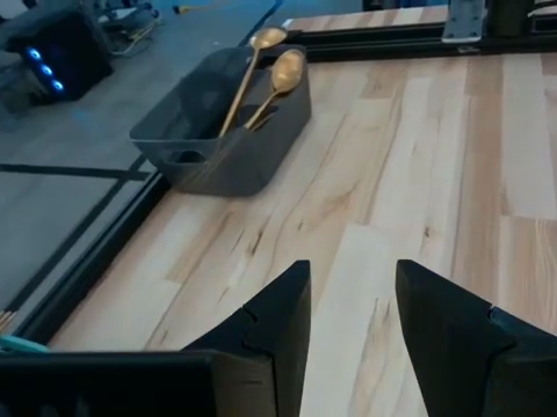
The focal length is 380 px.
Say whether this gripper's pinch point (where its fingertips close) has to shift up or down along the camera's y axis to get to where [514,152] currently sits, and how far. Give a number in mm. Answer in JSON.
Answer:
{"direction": "up", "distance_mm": 76}

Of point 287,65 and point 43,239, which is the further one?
point 43,239

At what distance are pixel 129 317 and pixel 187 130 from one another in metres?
0.243

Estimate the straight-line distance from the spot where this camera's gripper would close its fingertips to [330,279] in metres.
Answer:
0.208

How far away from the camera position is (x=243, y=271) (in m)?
0.345

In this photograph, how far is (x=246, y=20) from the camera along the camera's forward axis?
11.044 feet

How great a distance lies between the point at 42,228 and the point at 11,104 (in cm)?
171.8

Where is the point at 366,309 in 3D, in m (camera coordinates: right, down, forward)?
(0.068, 0.078, 0.283)

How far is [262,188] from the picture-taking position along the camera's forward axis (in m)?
0.408

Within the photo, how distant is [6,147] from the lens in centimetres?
280.4

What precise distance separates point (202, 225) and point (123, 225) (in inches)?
3.37

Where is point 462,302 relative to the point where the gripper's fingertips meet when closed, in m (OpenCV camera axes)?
(0.016, -0.001, -0.034)

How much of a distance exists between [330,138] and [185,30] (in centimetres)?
361.6

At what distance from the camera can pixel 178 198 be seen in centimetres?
44.5

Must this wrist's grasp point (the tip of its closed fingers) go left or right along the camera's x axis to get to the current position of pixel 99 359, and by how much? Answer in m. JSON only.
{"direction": "left", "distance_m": 0.039}

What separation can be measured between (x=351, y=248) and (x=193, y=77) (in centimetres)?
32.8

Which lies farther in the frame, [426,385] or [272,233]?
[272,233]

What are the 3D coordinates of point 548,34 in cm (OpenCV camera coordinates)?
(34.0, -22.1, 43.8)

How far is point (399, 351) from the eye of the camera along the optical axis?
25.4cm

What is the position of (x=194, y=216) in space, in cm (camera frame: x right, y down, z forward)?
(-8.9, 0.8, 41.8)

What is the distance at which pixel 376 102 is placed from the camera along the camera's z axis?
1.546 ft

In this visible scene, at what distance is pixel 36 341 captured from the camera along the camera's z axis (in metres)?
0.346

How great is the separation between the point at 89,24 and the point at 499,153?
11.485 feet

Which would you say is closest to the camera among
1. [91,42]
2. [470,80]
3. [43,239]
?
[470,80]

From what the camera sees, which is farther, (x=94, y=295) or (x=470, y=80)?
(x=470, y=80)

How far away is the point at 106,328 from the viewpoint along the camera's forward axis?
34.5 centimetres

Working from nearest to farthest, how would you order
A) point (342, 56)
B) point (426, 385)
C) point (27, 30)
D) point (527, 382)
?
point (527, 382), point (426, 385), point (342, 56), point (27, 30)
